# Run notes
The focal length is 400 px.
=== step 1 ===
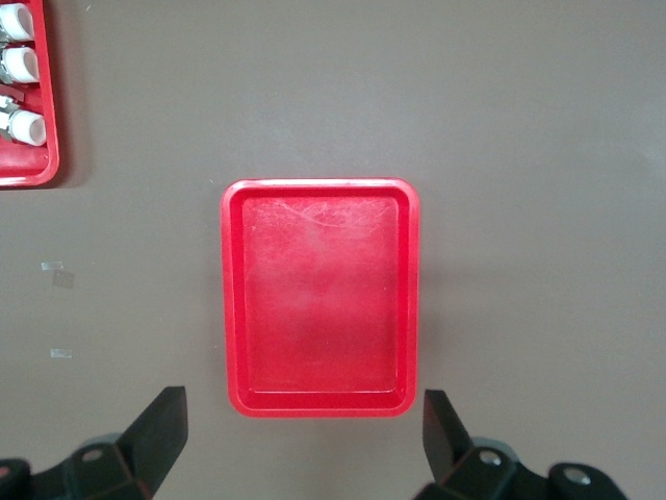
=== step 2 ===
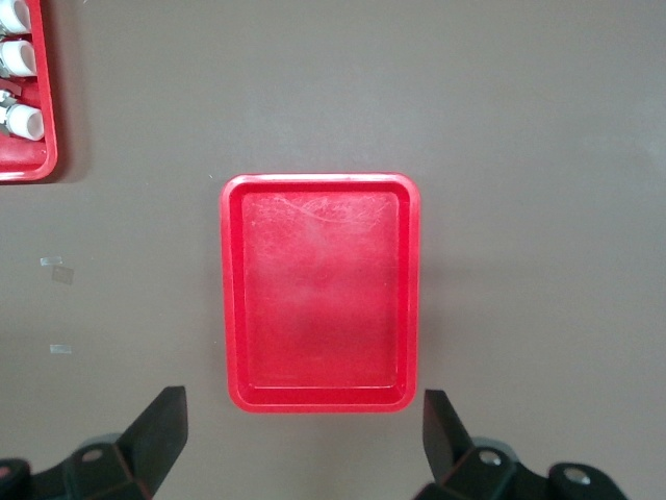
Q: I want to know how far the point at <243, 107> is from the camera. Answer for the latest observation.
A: 21.5 inches.
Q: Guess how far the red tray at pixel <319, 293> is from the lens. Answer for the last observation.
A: 22.7 inches.
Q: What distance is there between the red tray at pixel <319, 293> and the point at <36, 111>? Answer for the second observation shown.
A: 17.4 inches.
